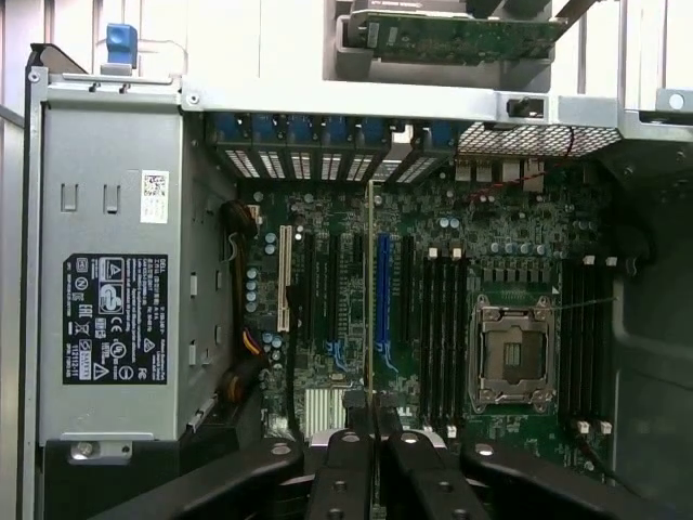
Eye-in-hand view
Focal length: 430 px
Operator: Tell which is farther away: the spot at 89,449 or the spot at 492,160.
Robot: The spot at 492,160
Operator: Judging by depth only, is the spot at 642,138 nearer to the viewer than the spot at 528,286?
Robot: Yes
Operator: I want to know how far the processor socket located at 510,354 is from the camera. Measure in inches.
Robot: About 14.4 inches
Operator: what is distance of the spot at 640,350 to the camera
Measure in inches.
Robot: About 13.6 inches
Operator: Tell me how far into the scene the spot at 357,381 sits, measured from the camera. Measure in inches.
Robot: About 14.2 inches
